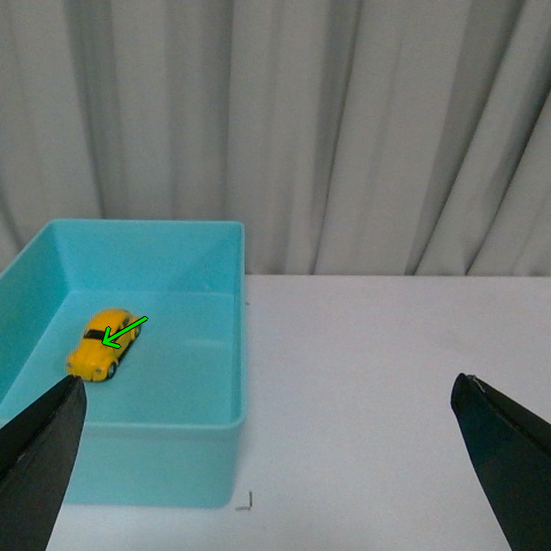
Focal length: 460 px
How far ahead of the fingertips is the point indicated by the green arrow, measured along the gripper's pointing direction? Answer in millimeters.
287
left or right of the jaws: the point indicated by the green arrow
left
